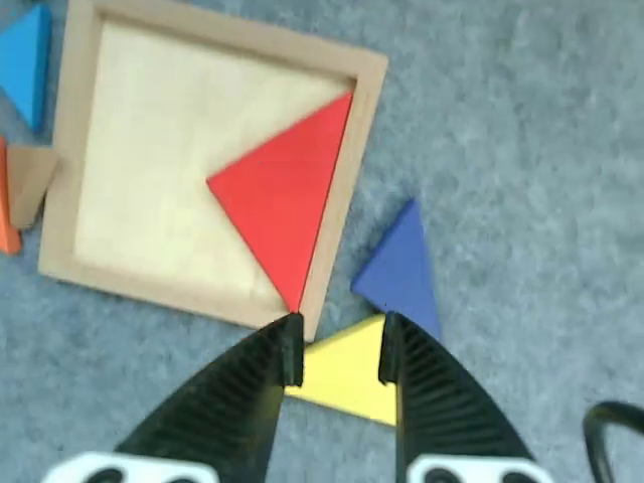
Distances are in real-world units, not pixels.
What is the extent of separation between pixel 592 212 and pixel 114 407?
0.230m

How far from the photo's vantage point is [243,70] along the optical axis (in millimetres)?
179

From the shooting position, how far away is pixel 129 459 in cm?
7.4

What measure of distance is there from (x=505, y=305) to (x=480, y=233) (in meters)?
0.034

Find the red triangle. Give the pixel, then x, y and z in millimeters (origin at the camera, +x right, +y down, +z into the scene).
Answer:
(287, 191), at (-19, -20, 182)

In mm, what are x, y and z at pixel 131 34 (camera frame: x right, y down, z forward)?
(-80, -81, 178)

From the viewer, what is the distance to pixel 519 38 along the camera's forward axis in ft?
0.576

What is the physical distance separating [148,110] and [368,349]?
0.133 metres

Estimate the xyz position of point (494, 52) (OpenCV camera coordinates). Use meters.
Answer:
(0.062, -0.073, 0.177)

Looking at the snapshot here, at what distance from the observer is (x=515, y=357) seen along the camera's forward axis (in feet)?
0.664

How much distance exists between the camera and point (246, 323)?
0.195 meters

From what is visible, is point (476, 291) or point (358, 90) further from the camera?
point (476, 291)

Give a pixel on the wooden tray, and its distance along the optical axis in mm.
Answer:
(232,38), 174 mm

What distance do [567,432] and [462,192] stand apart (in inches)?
4.80

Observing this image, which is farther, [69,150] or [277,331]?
[69,150]

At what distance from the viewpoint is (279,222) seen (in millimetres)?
184

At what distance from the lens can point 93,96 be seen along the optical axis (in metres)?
0.183

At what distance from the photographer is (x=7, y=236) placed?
19.1 centimetres

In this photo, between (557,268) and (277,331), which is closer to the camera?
(277,331)
